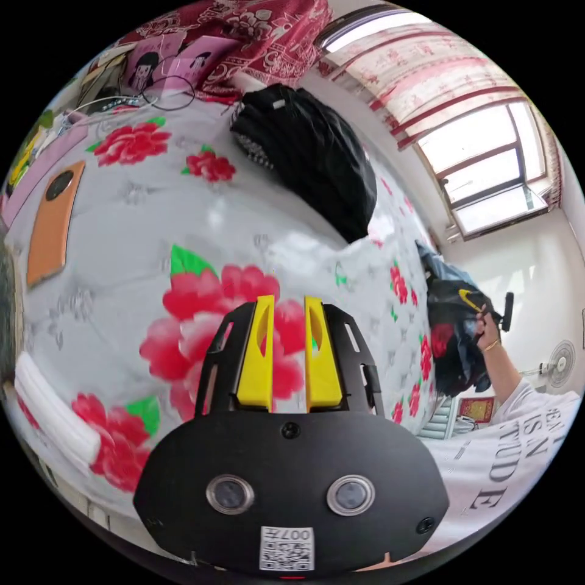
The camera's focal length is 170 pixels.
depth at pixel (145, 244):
14.4 cm
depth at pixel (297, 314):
24.4 cm
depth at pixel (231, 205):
21.8 cm
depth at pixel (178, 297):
15.9 cm
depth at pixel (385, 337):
39.0 cm
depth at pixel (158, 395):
12.4 cm
